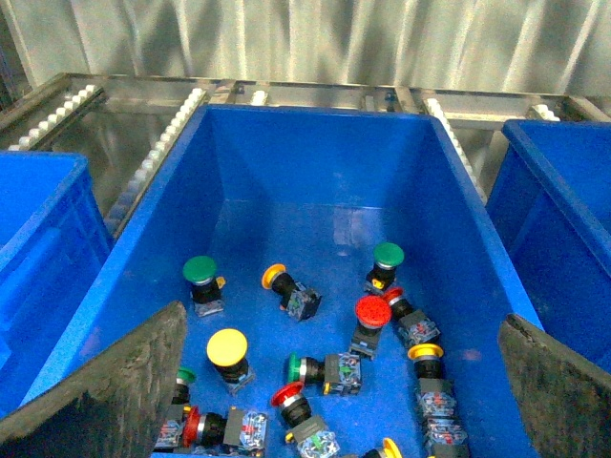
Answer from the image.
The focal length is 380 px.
The horizontal and vertical correction to target the yellow button at (227, 349) is 8.3 centimetres left and 20.6 centimetres down.
Straight-line range from the fingertips to the red button at (372, 311): 30.8 centimetres.
Counting only the direction the gripper points, the yellow button at (227, 349) is ahead of the jaw tips by 18.2 centimetres.
